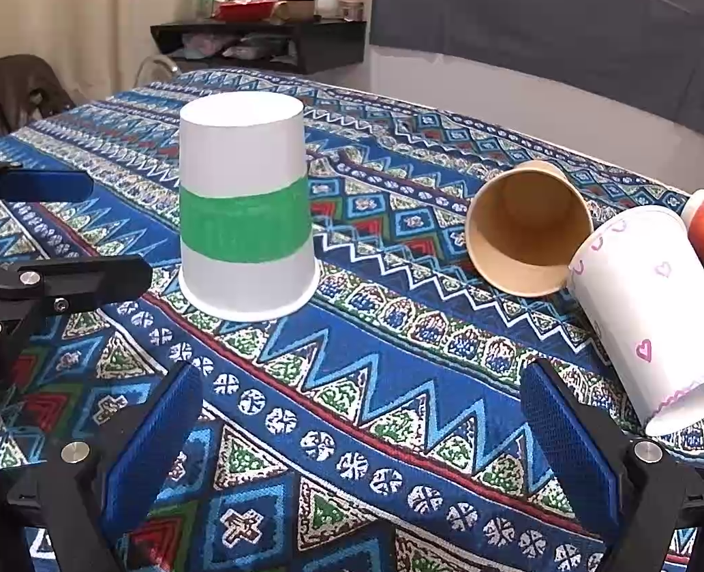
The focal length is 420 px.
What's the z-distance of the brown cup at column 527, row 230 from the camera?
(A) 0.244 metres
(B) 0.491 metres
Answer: (A)
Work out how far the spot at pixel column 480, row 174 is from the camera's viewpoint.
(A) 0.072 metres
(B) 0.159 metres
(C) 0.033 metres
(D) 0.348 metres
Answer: (D)
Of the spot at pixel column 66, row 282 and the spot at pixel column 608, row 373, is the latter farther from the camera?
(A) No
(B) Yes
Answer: (B)
